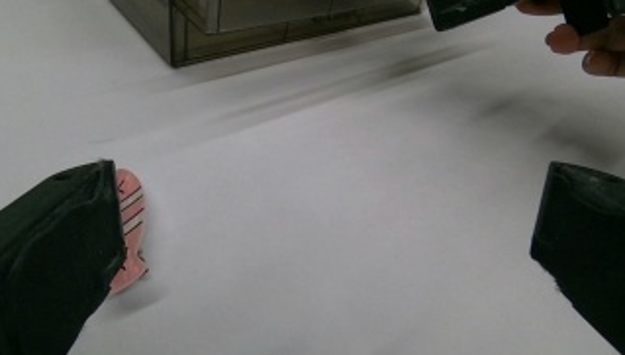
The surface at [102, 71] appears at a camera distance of 8.5 in.
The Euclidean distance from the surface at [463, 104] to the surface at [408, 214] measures 4.6 in.
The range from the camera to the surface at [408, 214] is 7.6 in.
